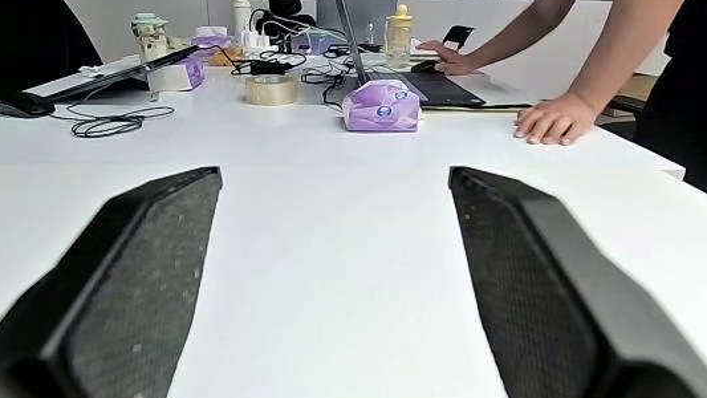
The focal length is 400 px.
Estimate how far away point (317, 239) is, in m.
0.370
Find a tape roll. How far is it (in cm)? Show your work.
Position in the image: (264, 90)
Endpoints: (246, 90), (297, 90)
Size in the image = 297 - 246 = 51 px
Actual size ≈ 10.4 cm
Distance = focal length × actual size / size in the image = 400 × 10.4 / 51 = 81.6 cm
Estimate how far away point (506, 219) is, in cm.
7.3
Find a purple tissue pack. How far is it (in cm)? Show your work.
Position in the image: (385, 105)
Endpoints: (342, 106), (419, 106)
Size in the image = 419 - 342 = 77 px
Actual size ≈ 12.7 cm
Distance = focal length × actual size / size in the image = 400 × 12.7 / 77 = 66.0 cm
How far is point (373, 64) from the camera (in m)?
1.259
